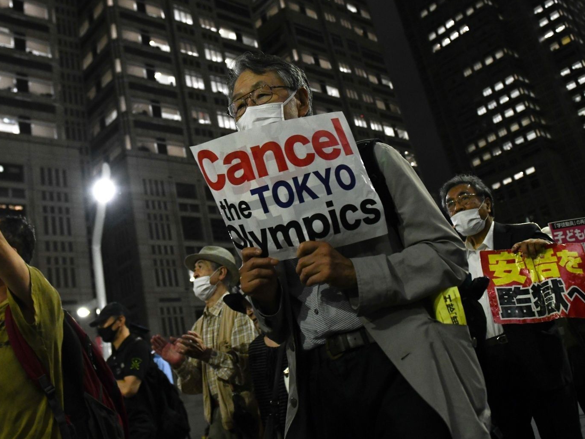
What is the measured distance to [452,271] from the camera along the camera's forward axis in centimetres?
203

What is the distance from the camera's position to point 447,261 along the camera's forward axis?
2.05 metres

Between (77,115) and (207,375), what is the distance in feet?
212

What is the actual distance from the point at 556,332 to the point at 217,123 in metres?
63.7

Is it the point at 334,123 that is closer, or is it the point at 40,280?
the point at 334,123

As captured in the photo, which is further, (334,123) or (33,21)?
(33,21)

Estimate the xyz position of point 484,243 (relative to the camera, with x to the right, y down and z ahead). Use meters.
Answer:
(1.48, 0.18, 4.51)

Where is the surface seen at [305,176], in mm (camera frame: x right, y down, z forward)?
(48, -158, 2149)

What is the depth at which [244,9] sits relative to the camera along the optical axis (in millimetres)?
75804

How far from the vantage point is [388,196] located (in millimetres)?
2256

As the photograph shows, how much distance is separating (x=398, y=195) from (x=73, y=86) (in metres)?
68.7

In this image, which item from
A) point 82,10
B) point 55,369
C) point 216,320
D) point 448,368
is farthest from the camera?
point 82,10

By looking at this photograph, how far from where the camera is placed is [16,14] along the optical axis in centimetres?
5898

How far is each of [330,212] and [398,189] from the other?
0.28m

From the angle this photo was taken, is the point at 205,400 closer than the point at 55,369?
No

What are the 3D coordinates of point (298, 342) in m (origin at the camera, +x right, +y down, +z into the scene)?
(0.02, 0.47, 2.27)

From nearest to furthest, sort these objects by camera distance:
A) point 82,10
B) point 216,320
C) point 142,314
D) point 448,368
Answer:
point 448,368, point 216,320, point 142,314, point 82,10

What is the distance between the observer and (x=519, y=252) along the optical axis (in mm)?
4273

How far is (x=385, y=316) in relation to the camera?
2040mm

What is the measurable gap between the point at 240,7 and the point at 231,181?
258 ft

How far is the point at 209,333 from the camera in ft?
17.1

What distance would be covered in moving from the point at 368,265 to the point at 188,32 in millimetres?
69957

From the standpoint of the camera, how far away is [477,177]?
4.94m
